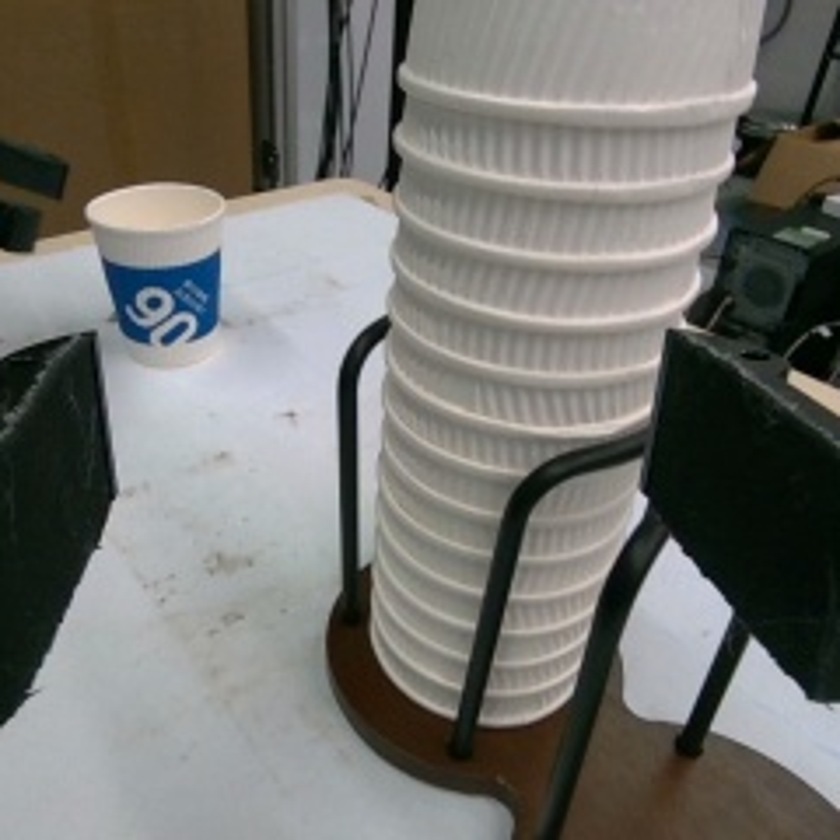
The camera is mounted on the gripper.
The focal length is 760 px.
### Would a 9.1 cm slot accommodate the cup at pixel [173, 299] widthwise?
Yes.

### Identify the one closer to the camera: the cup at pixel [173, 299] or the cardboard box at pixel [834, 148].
The cup is closer to the camera.

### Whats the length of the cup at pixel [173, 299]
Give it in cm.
Somewhere around 11.1 cm.

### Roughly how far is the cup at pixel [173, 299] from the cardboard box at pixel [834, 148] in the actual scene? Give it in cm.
That's roughly 252.9 cm.

